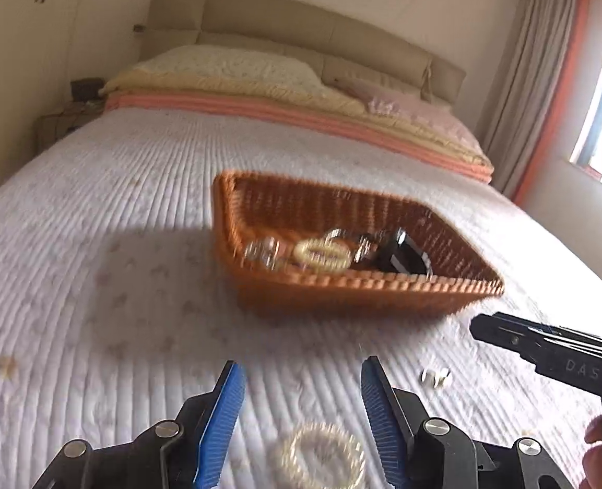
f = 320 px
<question>From where this photo was taken, how far away is the quilt at (x=70, y=308), in m?</question>
<answer>0.200 m</answer>
<question>Camera-to-spot at (x=92, y=231) range, in m?</question>
<answer>0.289 m</answer>
<question>Please determine whether the spot at (x=138, y=362) is closer to the camera than the spot at (x=245, y=317). True or false?</question>
<answer>true</answer>
<question>Tell me how far it is between the spot at (x=239, y=456) and the quilt at (x=70, y=308). Give it in m.</question>
<answer>0.170 m</answer>
<question>From the camera, how far is the spot at (x=233, y=162), in m?</question>
<answer>0.573 m</answer>
